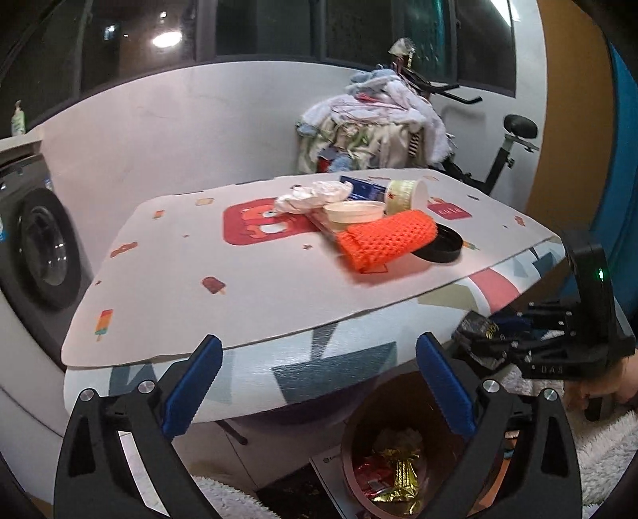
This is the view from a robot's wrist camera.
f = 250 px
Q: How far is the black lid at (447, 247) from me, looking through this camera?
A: 13.0 inches
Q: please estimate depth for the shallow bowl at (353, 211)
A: 12.4 inches
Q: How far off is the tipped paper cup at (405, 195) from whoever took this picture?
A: 14.5 inches
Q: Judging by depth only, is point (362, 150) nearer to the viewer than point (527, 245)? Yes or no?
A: no
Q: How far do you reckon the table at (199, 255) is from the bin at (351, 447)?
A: 13.8 inches
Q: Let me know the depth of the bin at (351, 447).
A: 10.3 inches
